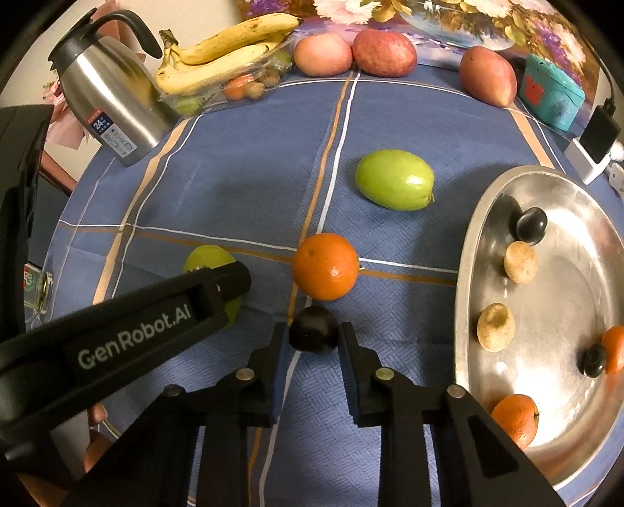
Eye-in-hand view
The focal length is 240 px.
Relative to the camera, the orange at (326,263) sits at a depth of 4.5 in.
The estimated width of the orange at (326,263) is 1.3 in.
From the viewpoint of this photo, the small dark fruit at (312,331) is 4.6 in away.
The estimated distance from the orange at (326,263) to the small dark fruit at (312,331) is 1.4 in.
